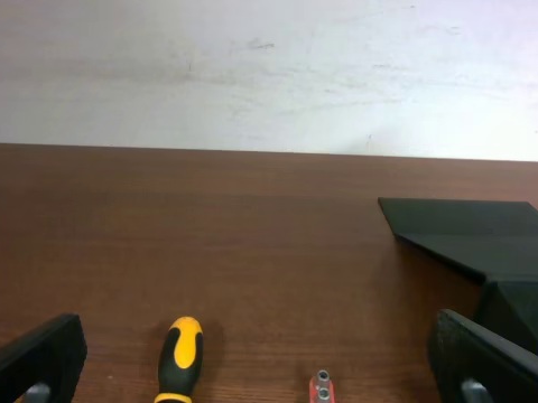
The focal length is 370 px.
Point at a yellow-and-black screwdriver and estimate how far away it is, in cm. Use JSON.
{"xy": [182, 353], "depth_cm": 24.8}
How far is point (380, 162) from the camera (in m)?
0.597
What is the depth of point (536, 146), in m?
0.602
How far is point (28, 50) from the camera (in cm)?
56.4
